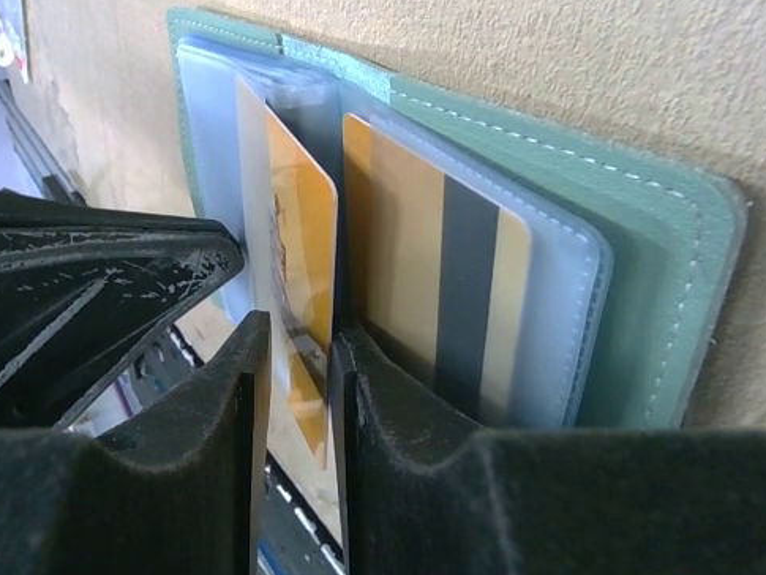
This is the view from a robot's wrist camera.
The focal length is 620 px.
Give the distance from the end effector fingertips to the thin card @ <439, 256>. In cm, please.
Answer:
5.4 cm
